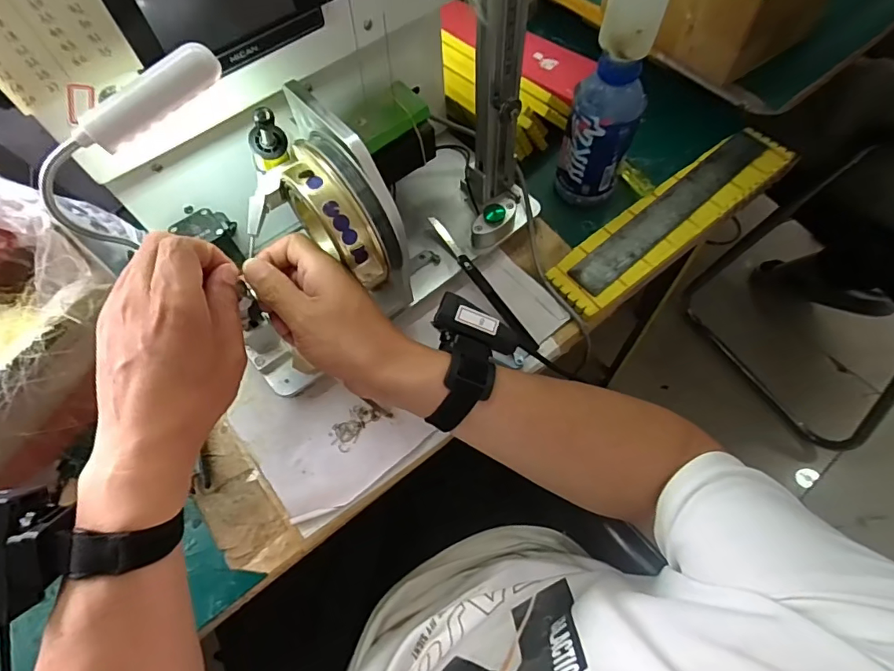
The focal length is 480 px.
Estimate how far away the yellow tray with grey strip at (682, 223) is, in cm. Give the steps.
Edge pixels: (566, 300), (768, 139)
Physical size ≈ 28.9 cm
Apparent size = √((768 - 566)² + (300 - 139)²) = 258 px
Depth = focal length × physical size / apparent size = 480 × 28.9 / 258 = 53.8 cm
